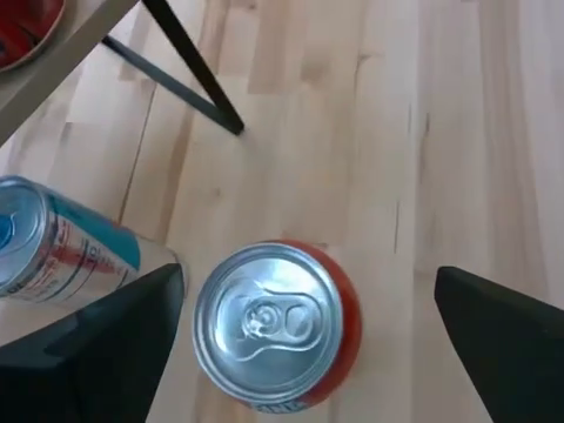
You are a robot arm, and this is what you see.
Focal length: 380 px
(1) Camera distance of point (34, 118)?
Solution: It's roughly 353 mm from the lens.
(2) Camera distance of point (488, 353)?
Solution: It's roughly 83 mm from the lens.
(3) Camera distance of the red Fanta can at (275, 327)?
Solution: It's roughly 127 mm from the lens.
(4) Camera distance of the slim blue can at (27, 244)?
Solution: It's roughly 147 mm from the lens.
(5) Camera distance of point (190, 374)?
Solution: It's roughly 246 mm from the lens.
(6) Camera distance of point (449, 72)?
Solution: It's roughly 282 mm from the lens.
